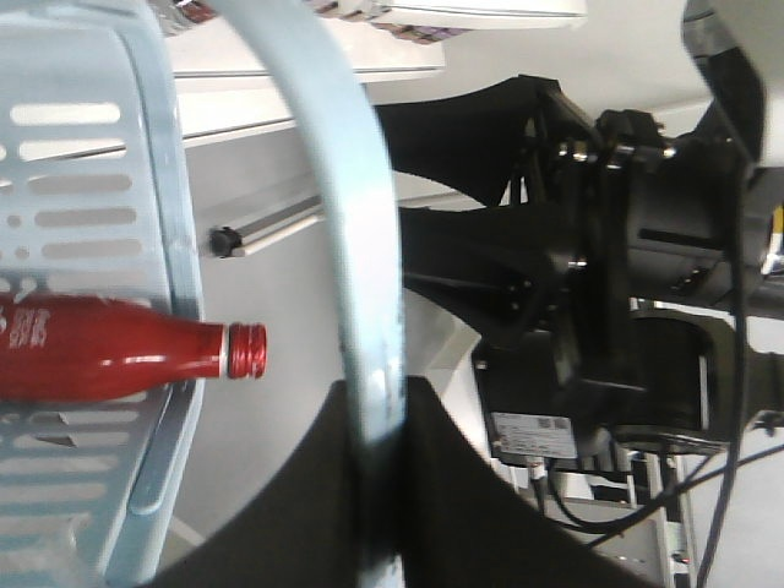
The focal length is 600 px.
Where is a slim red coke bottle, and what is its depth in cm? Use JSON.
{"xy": [69, 348], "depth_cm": 26.5}
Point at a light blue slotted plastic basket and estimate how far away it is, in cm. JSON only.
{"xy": [96, 217], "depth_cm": 29.9}
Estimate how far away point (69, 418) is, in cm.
28.2
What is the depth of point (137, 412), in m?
0.288
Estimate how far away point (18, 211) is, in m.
0.299
